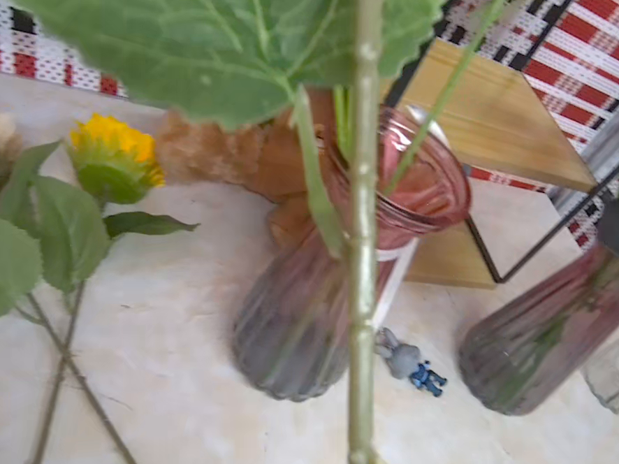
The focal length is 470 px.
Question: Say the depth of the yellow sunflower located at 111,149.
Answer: Close to 38.9 centimeters.

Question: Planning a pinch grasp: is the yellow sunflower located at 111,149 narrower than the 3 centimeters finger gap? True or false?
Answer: False

